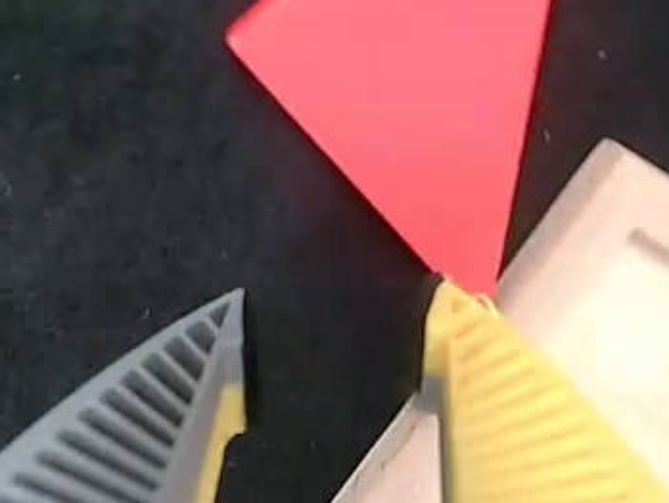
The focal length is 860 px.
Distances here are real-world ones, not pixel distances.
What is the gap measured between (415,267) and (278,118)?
40mm

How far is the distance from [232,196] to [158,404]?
0.195ft

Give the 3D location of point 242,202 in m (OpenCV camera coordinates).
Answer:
(-0.017, -0.009, 0.160)

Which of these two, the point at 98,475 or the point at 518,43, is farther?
the point at 518,43

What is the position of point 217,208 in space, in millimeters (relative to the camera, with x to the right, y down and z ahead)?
(-22, -8, 160)

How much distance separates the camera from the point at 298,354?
173 millimetres

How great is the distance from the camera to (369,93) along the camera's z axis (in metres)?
0.15

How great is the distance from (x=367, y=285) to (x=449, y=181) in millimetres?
27

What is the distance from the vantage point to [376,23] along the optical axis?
143mm

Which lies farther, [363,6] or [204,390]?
[363,6]

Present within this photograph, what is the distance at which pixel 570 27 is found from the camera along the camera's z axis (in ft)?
0.51

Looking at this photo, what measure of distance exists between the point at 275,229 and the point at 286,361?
0.03 m

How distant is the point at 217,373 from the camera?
11.5 cm

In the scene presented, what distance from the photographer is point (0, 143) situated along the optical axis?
0.15 metres

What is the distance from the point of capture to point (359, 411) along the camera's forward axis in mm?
180

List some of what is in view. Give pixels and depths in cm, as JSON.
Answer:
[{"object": "red triangle", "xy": [447, 62], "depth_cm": 14.8}]

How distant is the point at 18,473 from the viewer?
0.302 feet
